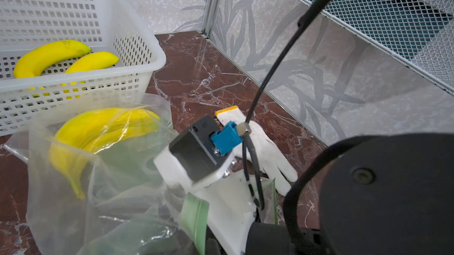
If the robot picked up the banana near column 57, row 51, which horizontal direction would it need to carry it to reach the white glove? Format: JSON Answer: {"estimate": "right"}
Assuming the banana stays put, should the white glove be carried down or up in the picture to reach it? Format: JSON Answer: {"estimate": "up"}
